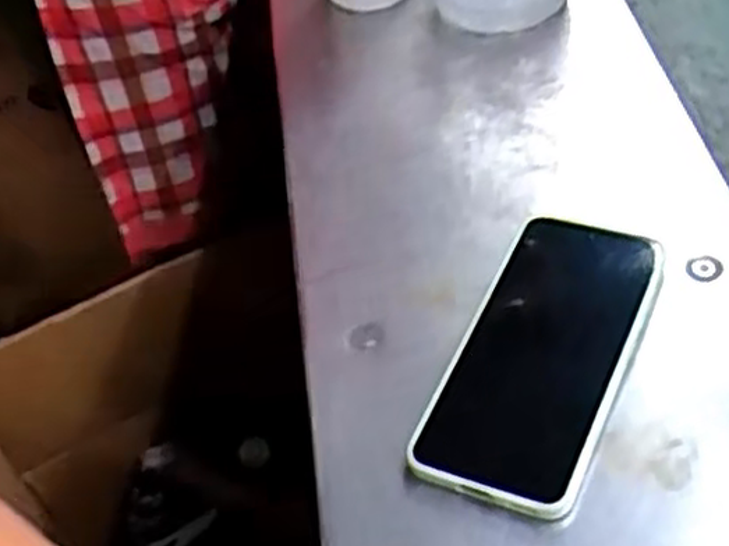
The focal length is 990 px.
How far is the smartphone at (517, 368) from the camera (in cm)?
46.9
